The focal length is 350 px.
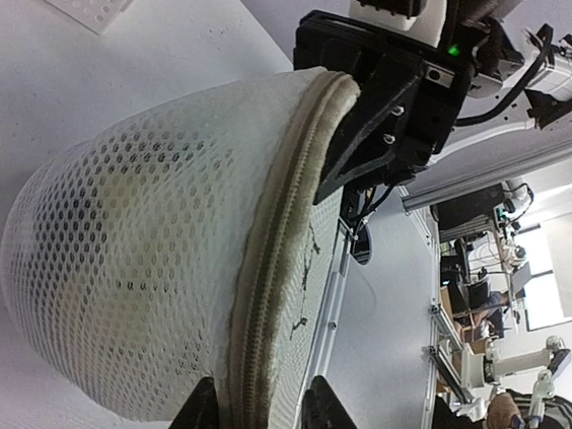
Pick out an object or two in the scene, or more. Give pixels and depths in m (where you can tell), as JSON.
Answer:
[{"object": "mesh", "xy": [124, 252]}, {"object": "zip", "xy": [267, 282], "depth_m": 0.078}]

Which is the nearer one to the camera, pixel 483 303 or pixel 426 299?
pixel 426 299

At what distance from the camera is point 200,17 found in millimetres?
444

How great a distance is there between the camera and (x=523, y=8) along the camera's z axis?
0.454 metres

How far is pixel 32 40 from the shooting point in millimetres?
236

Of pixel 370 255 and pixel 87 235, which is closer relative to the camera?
pixel 87 235

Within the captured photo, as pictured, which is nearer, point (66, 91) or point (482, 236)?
point (66, 91)

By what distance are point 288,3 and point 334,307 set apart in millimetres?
536

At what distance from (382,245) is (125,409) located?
24.35 inches

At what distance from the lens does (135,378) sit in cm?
11.5

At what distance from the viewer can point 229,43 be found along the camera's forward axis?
482 millimetres

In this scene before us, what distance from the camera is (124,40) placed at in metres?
0.326

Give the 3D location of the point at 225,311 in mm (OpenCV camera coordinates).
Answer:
(-14, 23, 78)

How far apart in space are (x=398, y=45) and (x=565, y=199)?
5.614m

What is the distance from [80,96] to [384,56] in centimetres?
26.8

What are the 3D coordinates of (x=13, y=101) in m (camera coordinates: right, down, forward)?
(-0.226, -0.095, 0.216)

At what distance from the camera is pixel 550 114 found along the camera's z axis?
381mm

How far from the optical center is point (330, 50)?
0.161 m
